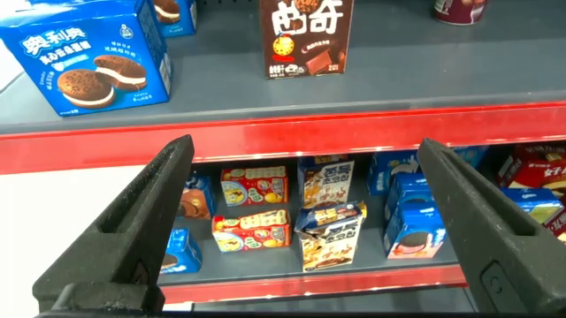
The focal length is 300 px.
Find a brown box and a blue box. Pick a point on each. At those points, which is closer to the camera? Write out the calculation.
Brown box: at (305, 37), depth ≈ 29.4 cm
Blue box: at (88, 53), depth ≈ 25.9 cm
Depths: 25.9 < 29.4
Closer: blue box
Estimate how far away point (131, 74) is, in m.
0.278
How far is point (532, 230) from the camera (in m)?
0.080
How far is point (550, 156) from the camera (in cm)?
63.7
